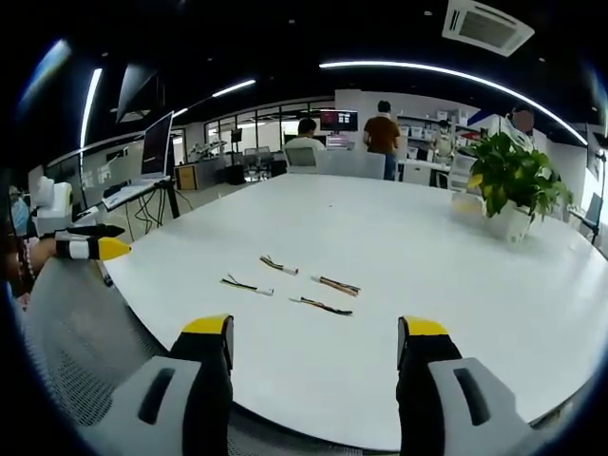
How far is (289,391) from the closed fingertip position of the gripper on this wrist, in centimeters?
11.5

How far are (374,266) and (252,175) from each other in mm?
5496

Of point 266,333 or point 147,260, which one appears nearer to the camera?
point 266,333

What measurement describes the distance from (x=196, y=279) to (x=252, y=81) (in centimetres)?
510.1

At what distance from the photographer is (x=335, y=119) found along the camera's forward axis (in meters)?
2.981

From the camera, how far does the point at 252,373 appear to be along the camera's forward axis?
0.172 m

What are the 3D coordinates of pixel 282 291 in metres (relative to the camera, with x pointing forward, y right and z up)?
(0.301, -0.044, -0.092)

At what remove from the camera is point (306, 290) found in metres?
0.302

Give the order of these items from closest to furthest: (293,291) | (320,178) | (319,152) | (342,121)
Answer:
(293,291), (320,178), (319,152), (342,121)

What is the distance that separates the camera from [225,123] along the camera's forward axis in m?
5.585

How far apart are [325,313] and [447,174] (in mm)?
3031

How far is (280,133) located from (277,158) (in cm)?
134.9

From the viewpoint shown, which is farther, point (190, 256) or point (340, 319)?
point (190, 256)

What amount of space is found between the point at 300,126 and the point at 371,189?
1.736 meters

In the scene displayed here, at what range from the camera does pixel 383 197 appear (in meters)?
0.774

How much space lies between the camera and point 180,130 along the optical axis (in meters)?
4.888

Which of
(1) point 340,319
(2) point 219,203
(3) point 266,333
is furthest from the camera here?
(2) point 219,203

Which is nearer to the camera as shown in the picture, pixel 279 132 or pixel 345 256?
pixel 345 256

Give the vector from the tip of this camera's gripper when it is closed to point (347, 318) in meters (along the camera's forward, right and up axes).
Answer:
(0.120, 0.037, -0.060)

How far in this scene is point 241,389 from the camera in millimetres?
153

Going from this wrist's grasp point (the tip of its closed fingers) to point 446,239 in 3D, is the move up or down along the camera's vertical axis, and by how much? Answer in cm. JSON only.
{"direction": "up", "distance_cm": 3.5}

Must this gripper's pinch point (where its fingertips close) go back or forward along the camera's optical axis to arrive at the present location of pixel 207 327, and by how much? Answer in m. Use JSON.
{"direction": "back", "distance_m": 0.042}

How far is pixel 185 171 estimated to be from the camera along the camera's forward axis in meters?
4.358

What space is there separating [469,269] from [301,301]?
0.343 m

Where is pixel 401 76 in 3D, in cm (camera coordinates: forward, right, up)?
(350.0, 223.7, 386.1)

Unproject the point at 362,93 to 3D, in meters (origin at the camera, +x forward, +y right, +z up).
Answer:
(4.579, 1.446, 3.912)

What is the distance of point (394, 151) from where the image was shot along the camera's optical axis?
7.522 ft
